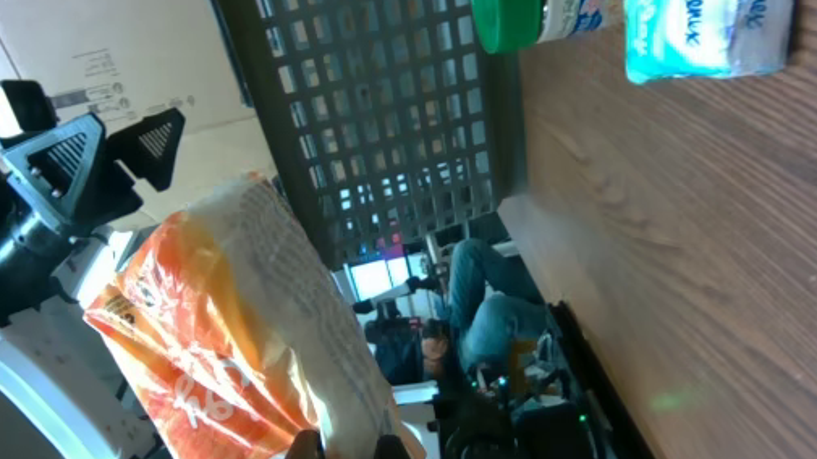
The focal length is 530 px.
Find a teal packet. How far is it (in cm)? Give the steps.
Location: (704, 25)
Edge pixels: (625, 31), (788, 31)
Apparent span = 788 − 625 = 163 px
True span ≈ 6.5 cm
Depth = focal length × true span ÷ apparent span = 530 × 6.5 ÷ 163 = 21.1 cm
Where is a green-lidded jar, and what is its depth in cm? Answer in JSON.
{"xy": [533, 12], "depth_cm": 26.5}
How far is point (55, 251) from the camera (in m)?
0.456
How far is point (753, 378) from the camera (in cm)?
26.1
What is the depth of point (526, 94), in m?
0.540
